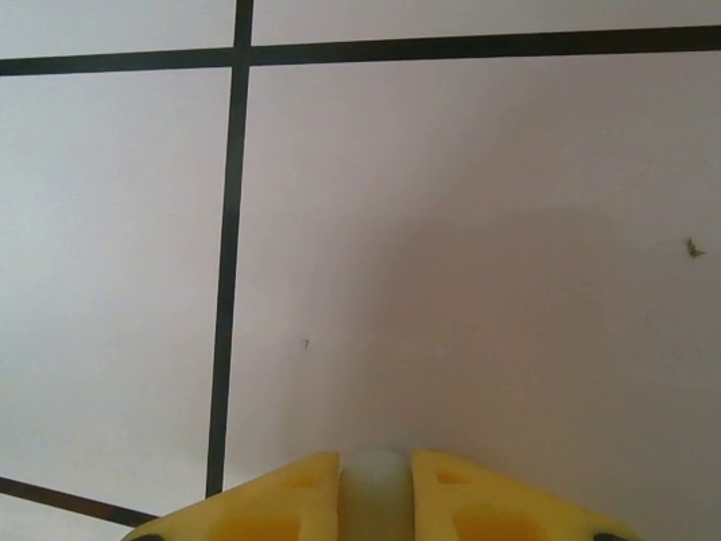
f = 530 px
> Estimate the distance between the camera and the pale earbud @ <376, 501>. Answer in cm.
approximately 9.3 centimeters
> The white tiled floor @ <473, 265>: less than 20 centimeters from camera? Answer yes or no.
yes
> Ranking the surface at <718, 281> and the surface at <186, 405> by distance from the camera, which comes out farther?
the surface at <186, 405>
> distance camera the surface at <430, 435>
Answer in cm.
approximately 9.7 centimeters
> Depth estimate for the surface at <248, 428>, please. Answer in cm.
approximately 10.8 centimeters
